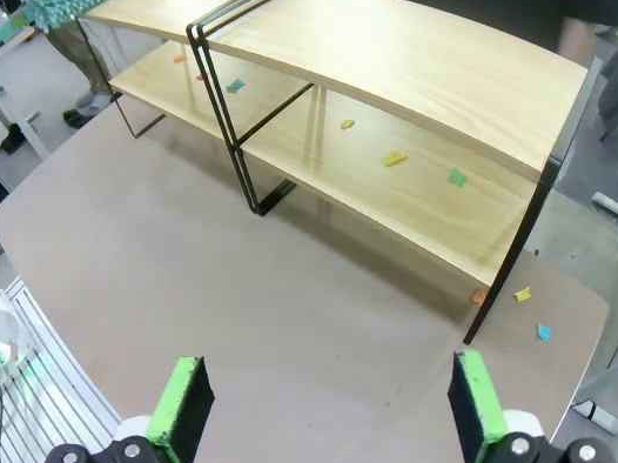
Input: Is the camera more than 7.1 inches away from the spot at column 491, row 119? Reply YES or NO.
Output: YES
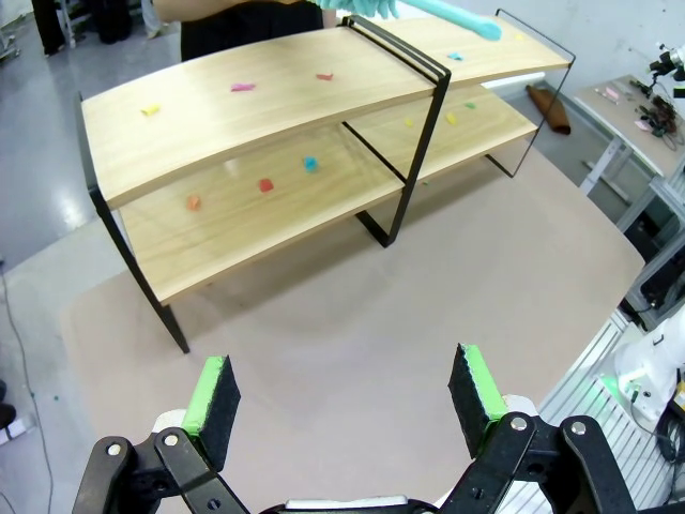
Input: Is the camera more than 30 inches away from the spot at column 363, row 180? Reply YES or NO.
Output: NO
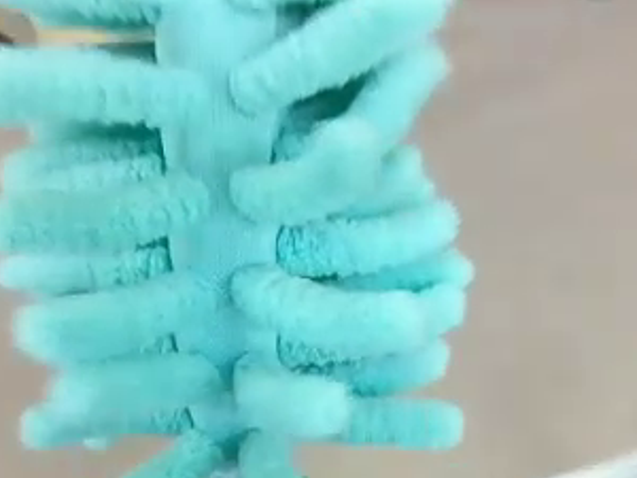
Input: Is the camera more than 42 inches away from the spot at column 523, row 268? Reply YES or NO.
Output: NO
